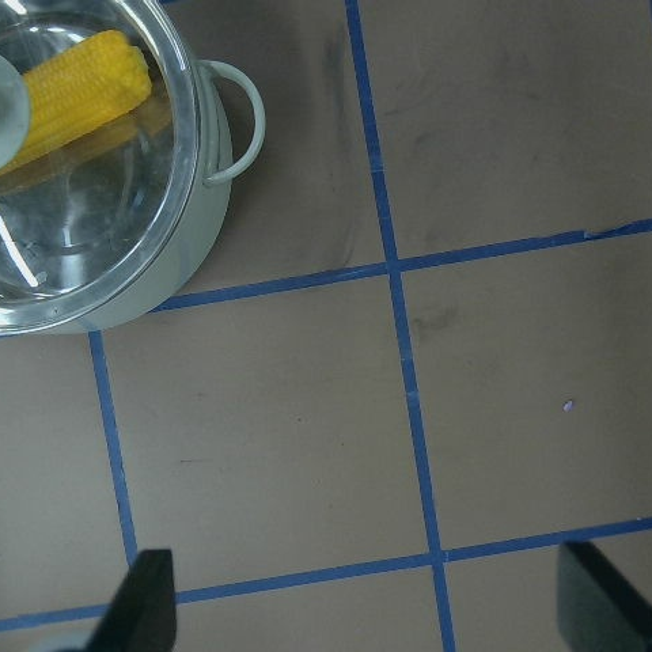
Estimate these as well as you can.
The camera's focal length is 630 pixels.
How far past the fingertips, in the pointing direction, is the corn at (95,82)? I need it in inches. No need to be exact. about 10 inches
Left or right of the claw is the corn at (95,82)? left
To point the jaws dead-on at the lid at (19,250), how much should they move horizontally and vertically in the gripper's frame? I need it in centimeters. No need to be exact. left: 22 centimeters / up: 8 centimeters
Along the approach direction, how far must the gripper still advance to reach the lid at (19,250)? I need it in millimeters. about 292 millimeters
